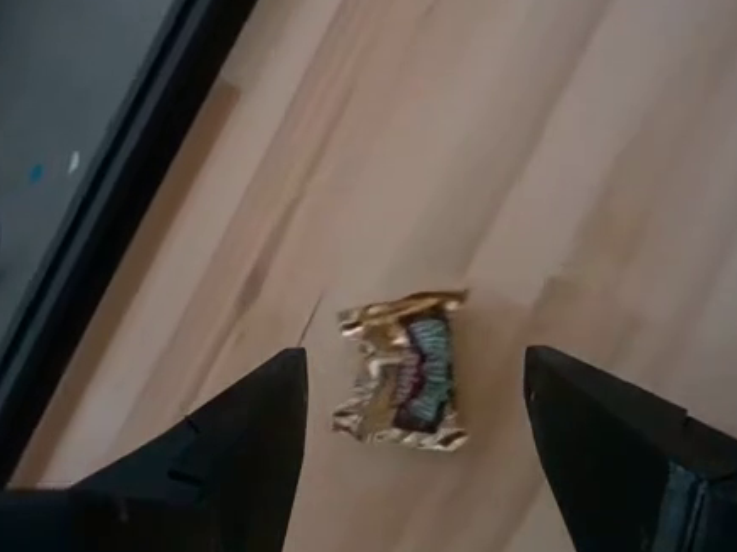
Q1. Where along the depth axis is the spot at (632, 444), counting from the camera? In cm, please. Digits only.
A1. 7.0

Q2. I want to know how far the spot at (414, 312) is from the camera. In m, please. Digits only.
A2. 0.154

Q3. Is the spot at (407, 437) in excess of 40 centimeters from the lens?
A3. no

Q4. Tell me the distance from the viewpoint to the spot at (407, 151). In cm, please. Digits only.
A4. 18.1

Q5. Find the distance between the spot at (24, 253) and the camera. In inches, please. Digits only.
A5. 61.0

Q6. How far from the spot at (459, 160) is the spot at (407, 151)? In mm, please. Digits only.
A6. 18

